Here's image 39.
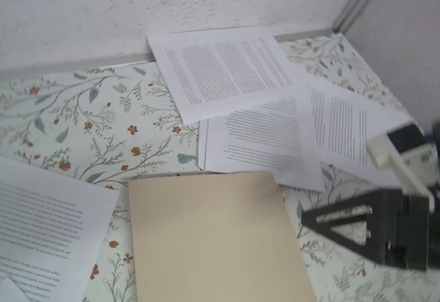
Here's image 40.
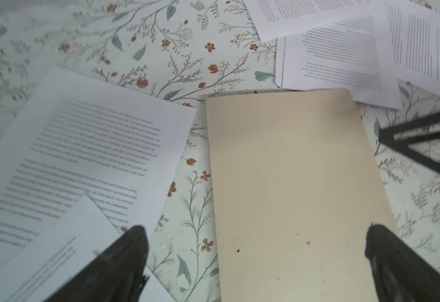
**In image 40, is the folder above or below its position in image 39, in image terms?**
above

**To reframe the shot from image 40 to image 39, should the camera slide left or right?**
right

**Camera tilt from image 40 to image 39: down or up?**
up

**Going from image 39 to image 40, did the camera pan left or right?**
left

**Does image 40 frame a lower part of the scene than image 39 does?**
yes

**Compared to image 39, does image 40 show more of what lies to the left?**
yes

